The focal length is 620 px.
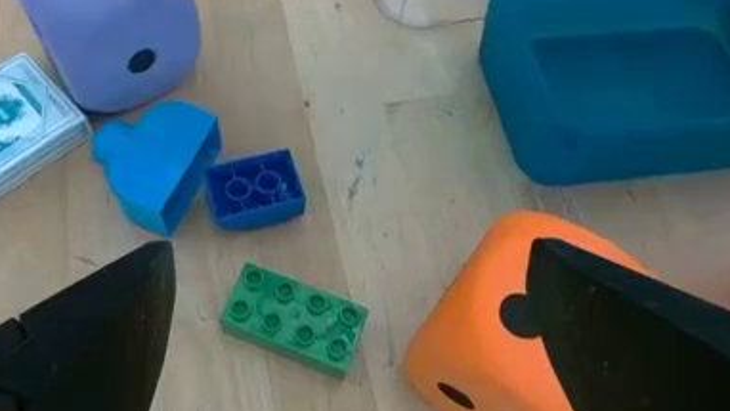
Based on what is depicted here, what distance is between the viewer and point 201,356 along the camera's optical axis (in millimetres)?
294

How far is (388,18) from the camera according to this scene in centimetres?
41.0

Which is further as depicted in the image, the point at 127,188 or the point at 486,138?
the point at 486,138

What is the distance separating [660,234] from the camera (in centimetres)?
35.9

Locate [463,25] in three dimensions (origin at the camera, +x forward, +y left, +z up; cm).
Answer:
(41.5, -6.5, 12.1)

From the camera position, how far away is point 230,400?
0.286 m

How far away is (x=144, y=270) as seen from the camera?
0.288 ft

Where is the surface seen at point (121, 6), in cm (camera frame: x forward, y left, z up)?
(29.1, 12.2, 10.0)

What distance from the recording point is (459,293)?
248 millimetres

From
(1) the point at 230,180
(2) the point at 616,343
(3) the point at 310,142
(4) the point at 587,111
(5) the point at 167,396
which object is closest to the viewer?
(2) the point at 616,343

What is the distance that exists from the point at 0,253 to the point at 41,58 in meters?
0.131

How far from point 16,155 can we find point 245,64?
0.476 feet

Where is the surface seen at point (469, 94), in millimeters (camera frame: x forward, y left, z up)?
(388, -63, 69)

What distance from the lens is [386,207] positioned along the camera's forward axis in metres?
0.344

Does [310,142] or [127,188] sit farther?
[310,142]

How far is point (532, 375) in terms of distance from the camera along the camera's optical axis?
9.12 inches

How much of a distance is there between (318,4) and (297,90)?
75 mm

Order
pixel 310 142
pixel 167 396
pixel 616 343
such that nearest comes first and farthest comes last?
pixel 616 343
pixel 167 396
pixel 310 142

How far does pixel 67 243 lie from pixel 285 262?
0.377ft

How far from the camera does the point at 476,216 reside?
13.71 inches

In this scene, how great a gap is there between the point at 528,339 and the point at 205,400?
0.147m

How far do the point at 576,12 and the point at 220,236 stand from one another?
0.265 meters

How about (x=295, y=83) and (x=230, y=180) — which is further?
(x=295, y=83)
